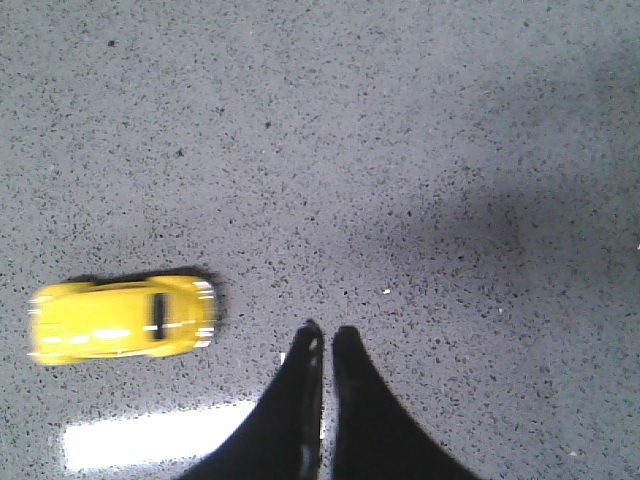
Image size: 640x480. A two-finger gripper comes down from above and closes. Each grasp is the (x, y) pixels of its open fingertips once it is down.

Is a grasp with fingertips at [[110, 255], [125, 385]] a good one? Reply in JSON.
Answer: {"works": true}

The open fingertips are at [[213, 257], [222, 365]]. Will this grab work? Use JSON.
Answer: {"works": false, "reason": "slips"}

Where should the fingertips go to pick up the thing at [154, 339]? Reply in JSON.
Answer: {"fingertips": [[123, 266], [125, 373]]}

